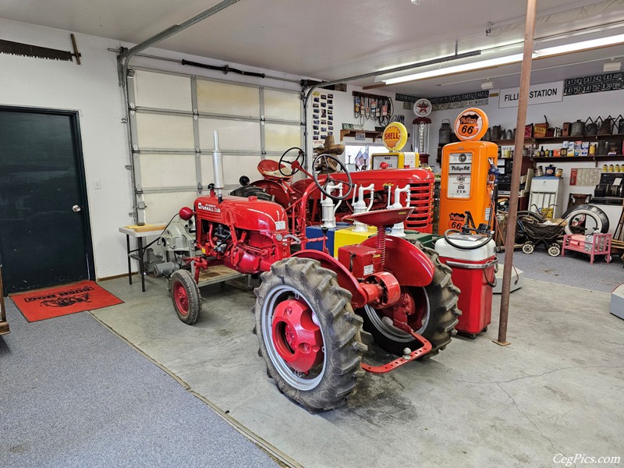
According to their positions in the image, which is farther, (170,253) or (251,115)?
(251,115)

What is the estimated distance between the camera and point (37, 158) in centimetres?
450

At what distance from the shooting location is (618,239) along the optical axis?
6160 millimetres

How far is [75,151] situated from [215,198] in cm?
200

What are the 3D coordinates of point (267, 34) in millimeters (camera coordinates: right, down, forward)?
(-531, -2401, 4750)

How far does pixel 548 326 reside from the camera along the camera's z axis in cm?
343

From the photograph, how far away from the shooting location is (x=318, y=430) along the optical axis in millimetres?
2076

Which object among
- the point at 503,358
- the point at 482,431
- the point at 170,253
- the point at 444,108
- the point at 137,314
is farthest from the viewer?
the point at 444,108

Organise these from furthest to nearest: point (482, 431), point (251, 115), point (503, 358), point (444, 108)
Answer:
point (444, 108), point (251, 115), point (503, 358), point (482, 431)

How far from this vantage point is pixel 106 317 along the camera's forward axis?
12.2 ft

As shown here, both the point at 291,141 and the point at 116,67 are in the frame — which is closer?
the point at 116,67

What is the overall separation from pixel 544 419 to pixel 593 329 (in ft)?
5.42

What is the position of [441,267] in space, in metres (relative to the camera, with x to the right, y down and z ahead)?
(0.86, 0.22, 2.63)

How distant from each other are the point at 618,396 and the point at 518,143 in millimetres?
1771

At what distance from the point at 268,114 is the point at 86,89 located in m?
2.63

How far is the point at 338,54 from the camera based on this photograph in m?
5.65

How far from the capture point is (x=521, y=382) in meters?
2.54

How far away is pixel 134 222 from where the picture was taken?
16.9 ft

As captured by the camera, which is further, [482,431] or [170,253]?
[170,253]

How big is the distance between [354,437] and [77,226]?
4.32 m

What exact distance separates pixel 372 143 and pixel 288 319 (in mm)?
6755

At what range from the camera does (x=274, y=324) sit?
2354mm

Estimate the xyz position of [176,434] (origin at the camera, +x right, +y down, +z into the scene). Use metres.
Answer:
(-0.70, 1.04, 2.04)
